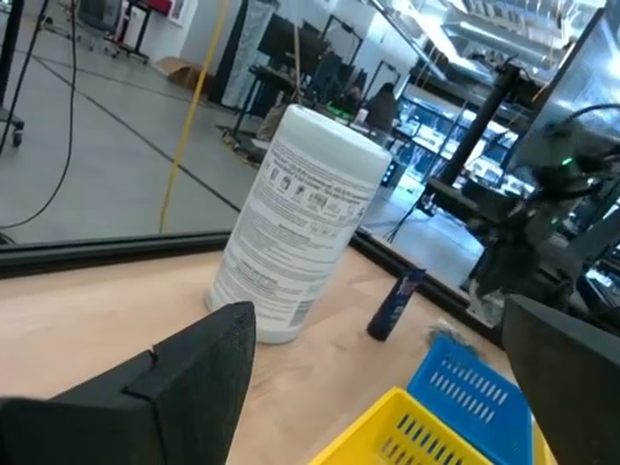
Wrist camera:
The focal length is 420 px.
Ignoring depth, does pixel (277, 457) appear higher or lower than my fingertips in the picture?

lower

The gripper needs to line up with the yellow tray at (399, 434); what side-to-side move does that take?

right: 4 cm

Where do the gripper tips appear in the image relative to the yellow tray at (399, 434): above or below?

above

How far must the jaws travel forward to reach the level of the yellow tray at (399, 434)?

16 cm

